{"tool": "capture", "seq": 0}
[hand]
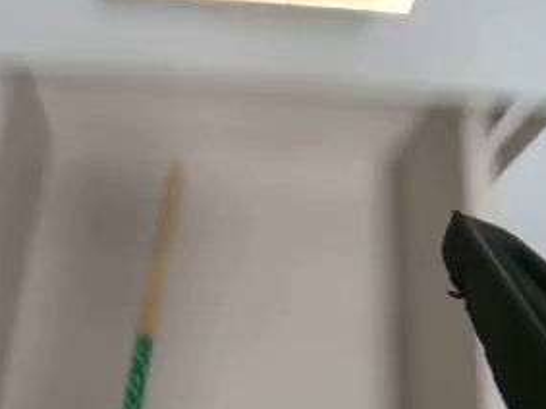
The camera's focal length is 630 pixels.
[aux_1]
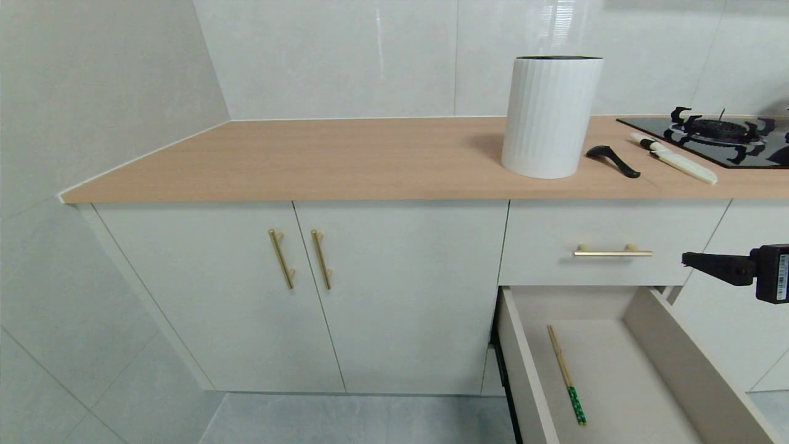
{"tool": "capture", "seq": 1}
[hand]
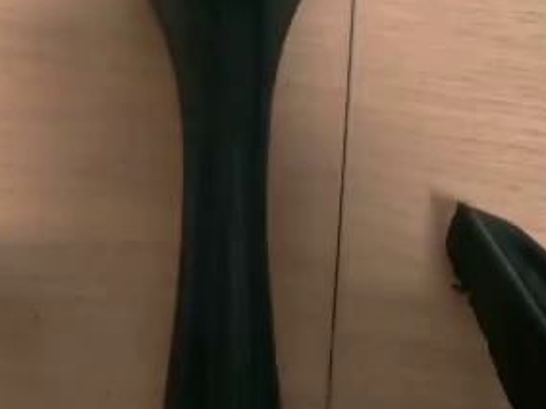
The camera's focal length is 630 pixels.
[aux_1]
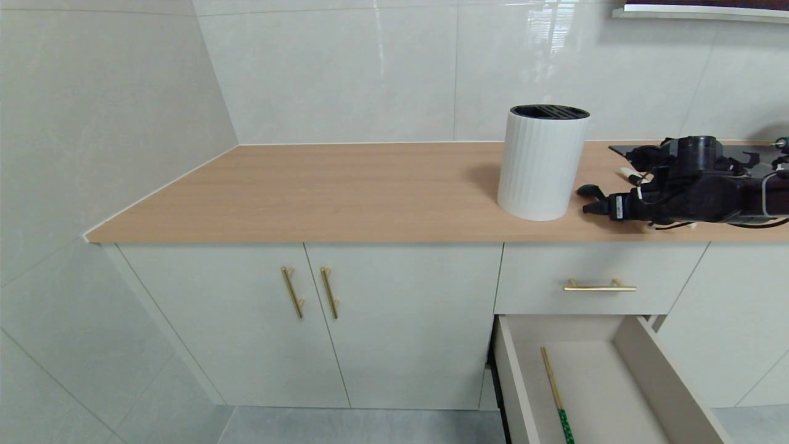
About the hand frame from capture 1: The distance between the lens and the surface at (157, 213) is 0.137 m.
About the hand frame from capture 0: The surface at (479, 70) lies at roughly 0.345 m from the camera.
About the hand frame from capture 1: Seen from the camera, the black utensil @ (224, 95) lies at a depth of 0.131 m.
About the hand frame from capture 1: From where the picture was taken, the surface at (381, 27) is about 0.156 m away.
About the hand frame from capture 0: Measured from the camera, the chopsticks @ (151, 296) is 0.550 m away.
